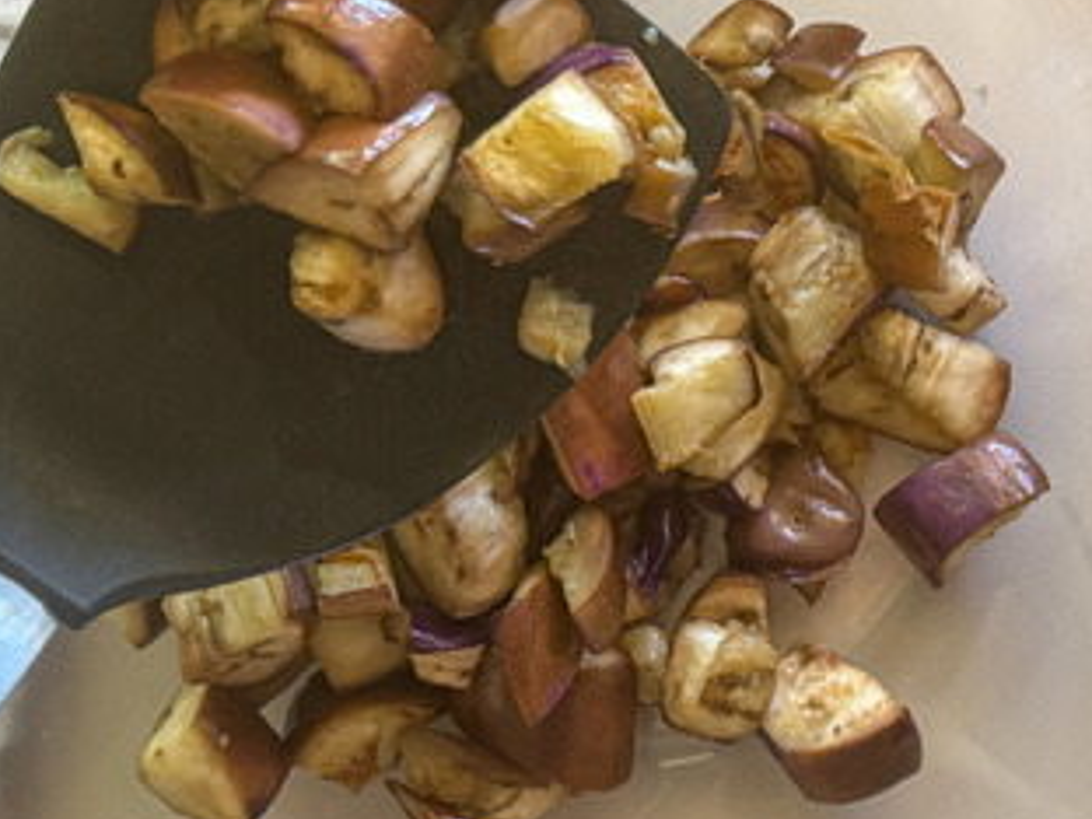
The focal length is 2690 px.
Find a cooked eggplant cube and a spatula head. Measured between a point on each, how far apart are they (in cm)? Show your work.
Cooked eggplant cube: at (365, 173), depth ~ 34.8 cm
Spatula head: at (215, 348), depth ~ 37.2 cm
Gap in the image plane ~ 3.4 cm
Depth gap = 37.2 - 34.8 = 2.4 cm
Straight-line distance = sqrt(gap in the image plane**2 + depth gap**2) = sqrt(3.4**2 + 2.4**2) = 4.2 cm
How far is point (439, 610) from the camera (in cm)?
39.5
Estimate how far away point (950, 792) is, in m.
0.419
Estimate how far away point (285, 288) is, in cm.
37.1
